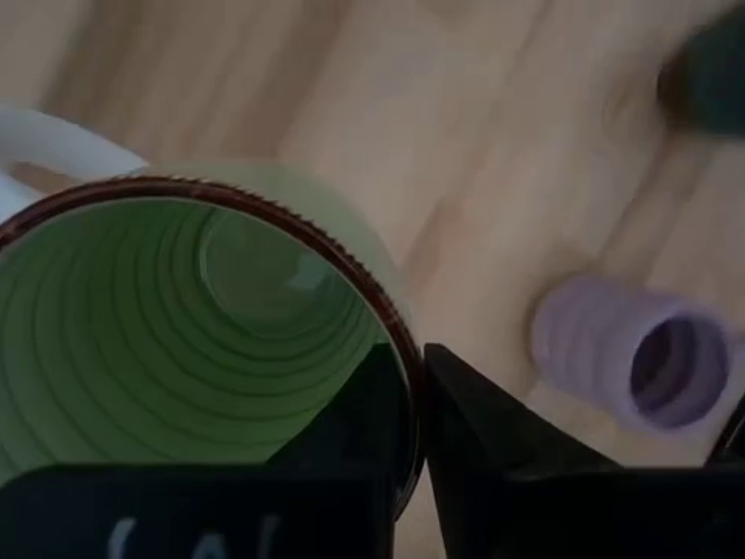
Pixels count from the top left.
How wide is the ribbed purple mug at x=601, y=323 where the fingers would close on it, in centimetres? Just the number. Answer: 7.7
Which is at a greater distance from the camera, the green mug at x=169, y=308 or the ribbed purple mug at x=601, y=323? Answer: ribbed purple mug
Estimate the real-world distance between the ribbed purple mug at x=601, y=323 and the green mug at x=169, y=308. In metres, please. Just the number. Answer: 0.260
